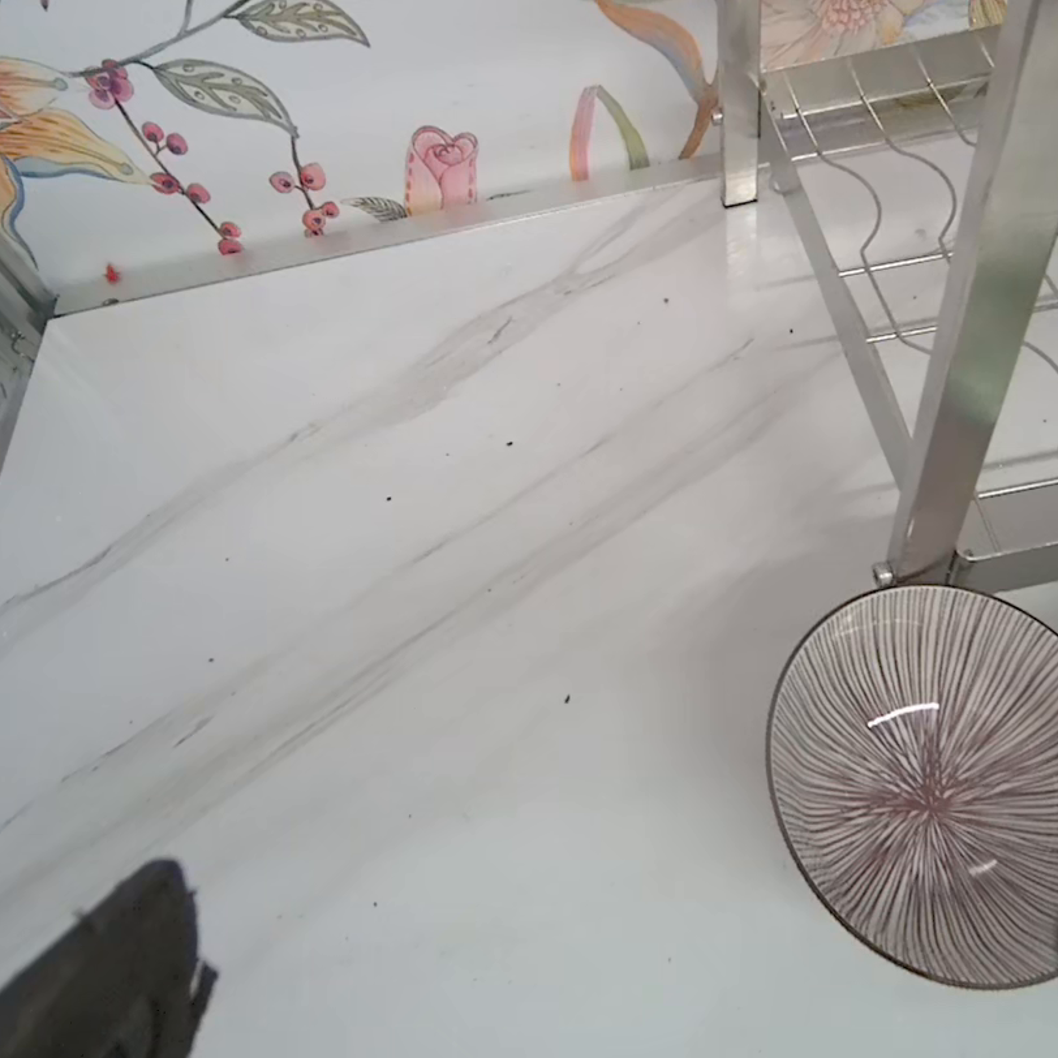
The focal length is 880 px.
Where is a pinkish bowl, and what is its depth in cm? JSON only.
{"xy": [950, 788], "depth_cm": 31.0}
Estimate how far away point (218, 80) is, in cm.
49.2
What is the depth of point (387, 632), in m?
0.383
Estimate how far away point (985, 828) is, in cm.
30.1
